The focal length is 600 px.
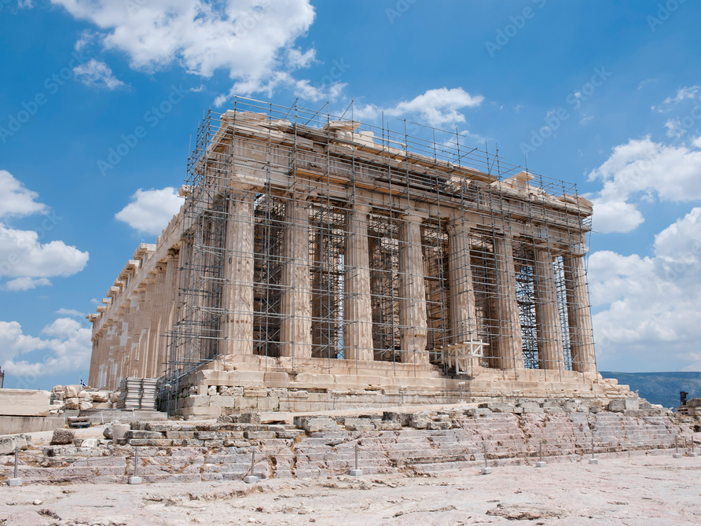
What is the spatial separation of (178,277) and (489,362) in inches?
676

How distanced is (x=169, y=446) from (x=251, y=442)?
1.54 meters

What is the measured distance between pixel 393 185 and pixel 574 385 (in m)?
13.2

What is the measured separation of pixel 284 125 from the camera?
25027 millimetres

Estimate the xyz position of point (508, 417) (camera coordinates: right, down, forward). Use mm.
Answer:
(4163, 4068, 15881)

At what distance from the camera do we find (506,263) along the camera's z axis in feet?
101

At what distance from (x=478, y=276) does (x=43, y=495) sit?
2505cm

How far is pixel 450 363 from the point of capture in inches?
1078

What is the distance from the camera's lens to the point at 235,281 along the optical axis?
22.6 metres

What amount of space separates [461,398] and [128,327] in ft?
71.3

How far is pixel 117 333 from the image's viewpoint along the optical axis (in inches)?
1607

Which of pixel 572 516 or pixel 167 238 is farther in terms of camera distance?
pixel 167 238

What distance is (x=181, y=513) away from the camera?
781 cm

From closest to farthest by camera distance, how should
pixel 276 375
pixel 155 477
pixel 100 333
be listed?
1. pixel 155 477
2. pixel 276 375
3. pixel 100 333

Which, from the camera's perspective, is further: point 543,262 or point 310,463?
point 543,262

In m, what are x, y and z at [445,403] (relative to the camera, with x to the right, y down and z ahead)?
(3.70, 5.49, 23.60)

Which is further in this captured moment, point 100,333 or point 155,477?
point 100,333

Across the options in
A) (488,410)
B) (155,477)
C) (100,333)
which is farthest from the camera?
(100,333)

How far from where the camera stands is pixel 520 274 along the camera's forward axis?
31137 mm

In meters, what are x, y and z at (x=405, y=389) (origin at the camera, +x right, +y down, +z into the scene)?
(2.20, 5.03, 24.00)

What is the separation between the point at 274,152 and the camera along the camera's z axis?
81.7ft

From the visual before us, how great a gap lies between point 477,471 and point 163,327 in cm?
1986

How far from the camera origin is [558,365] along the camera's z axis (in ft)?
102
